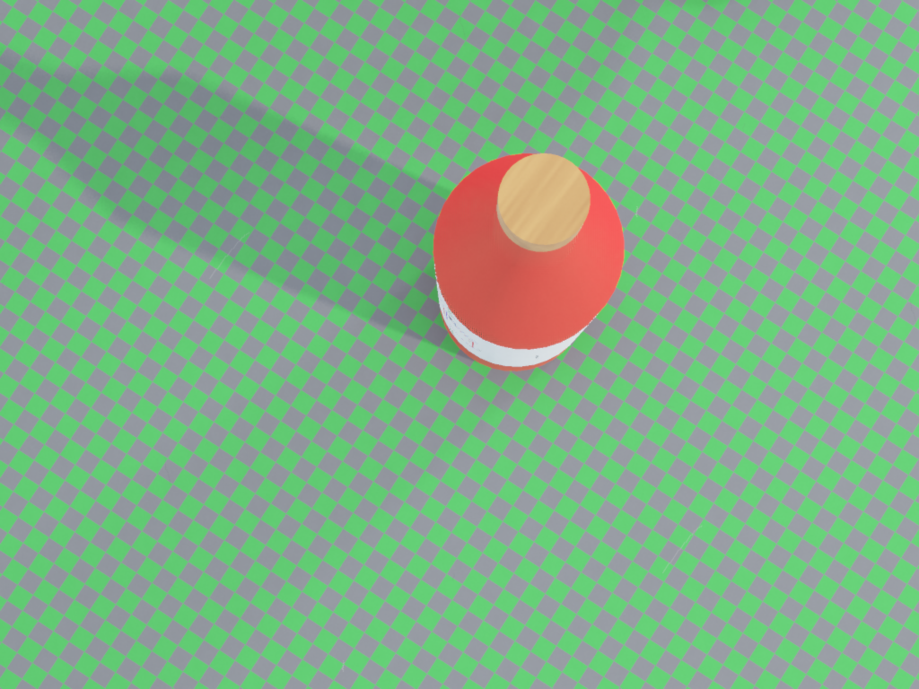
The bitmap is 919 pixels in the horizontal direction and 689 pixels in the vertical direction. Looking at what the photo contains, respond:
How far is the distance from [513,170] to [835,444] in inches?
14.10

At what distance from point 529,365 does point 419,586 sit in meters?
0.128

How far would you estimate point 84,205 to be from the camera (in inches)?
32.21

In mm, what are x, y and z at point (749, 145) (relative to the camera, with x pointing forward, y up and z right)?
(821, 103, 150)

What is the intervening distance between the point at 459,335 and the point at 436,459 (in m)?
0.100

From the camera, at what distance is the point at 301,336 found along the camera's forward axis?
813 mm

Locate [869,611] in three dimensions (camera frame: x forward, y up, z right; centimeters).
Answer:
(80.2, -13.5, 20.7)

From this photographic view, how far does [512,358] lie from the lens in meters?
0.716

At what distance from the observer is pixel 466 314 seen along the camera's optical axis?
624mm

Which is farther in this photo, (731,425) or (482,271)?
(731,425)

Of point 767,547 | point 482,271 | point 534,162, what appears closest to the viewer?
point 534,162

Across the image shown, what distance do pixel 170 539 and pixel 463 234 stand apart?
289 millimetres

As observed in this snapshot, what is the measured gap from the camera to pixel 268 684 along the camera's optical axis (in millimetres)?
799

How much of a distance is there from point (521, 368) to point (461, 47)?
17.2 cm

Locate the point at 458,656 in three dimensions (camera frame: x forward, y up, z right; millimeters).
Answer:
(801, -158, -1)

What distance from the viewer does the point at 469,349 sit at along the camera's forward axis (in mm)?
759

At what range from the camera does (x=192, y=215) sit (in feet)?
2.683

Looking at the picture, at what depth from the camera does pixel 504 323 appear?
2.016 ft

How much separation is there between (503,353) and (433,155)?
0.161 metres

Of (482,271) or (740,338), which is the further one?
(740,338)

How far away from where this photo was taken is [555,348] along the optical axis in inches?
27.19

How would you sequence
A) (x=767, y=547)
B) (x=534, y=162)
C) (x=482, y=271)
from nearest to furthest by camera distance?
(x=534, y=162) → (x=482, y=271) → (x=767, y=547)
